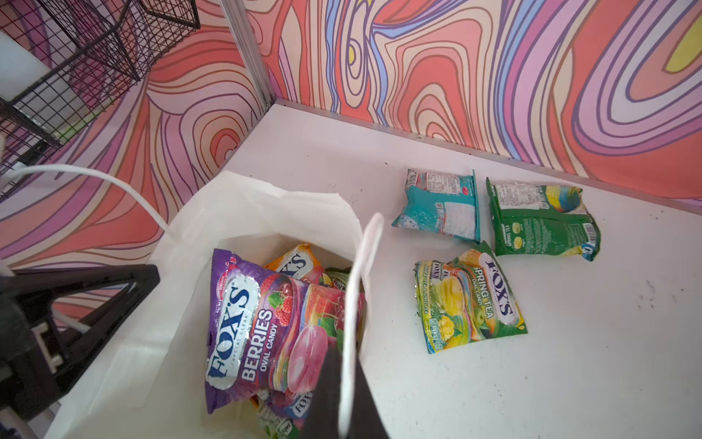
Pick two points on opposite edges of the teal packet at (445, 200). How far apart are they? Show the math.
Actual size ≈ 12.9 cm
Edges: (406, 194), (478, 206)
Size in pixels = √((478 - 406)² + (206 - 194)²) = 73 px
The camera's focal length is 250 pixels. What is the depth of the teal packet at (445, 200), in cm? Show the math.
Depth = focal length × actual size / size in pixels = 250 × 12.9 / 73 = 44.2 cm
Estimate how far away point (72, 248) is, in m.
0.437
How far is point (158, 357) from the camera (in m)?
0.206
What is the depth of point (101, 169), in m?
0.438
